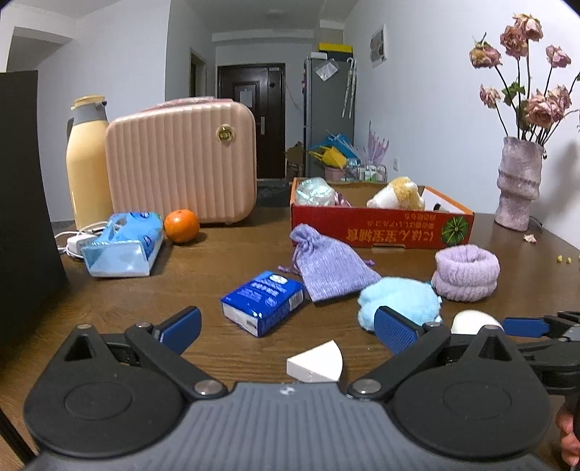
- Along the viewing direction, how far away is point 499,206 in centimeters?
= 58.2
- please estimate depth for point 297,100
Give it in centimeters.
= 429.4
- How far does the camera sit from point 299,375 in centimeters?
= 19.6
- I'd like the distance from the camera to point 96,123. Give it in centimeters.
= 44.6
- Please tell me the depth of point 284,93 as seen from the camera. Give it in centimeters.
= 425.7
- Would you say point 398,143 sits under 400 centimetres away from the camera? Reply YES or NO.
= YES
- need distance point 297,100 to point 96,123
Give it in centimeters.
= 447.8
